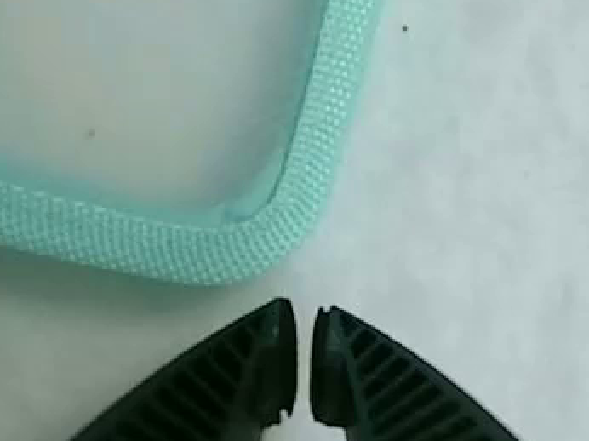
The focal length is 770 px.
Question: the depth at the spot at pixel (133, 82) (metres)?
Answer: 0.163 metres

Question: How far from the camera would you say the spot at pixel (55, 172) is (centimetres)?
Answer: 15.9 centimetres

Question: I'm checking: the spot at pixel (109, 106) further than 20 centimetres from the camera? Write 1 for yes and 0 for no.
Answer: 0

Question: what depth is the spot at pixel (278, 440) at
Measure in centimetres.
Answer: 15.9 centimetres

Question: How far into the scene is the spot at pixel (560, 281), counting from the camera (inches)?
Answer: 6.6 inches

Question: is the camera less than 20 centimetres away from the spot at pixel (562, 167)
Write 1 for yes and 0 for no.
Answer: 1

